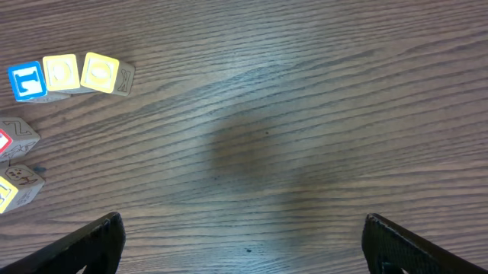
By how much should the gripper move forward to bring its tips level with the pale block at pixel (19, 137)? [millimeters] 133 mm
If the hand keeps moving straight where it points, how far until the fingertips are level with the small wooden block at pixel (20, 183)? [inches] 4.6 in
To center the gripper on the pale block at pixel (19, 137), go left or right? left
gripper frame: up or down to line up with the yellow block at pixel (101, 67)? up
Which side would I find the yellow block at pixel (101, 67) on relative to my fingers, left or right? left
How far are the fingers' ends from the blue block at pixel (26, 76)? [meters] 0.237 m
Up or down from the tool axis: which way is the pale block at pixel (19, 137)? down
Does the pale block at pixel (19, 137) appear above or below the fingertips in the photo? above
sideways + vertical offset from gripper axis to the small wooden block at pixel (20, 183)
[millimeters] 207 mm to the left, then 64 mm down
